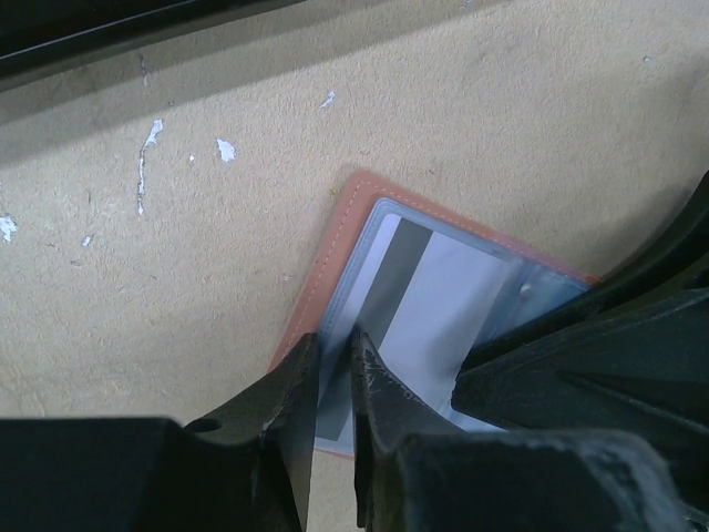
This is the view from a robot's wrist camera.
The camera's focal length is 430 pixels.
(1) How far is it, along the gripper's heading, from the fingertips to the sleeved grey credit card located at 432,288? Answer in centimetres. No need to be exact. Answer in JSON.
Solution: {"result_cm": 2}
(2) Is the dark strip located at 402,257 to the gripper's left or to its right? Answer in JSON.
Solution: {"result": "right"}
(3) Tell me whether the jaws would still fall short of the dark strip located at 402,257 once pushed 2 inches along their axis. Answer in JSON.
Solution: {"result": false}
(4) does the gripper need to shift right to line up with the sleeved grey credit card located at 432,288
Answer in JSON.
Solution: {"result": true}
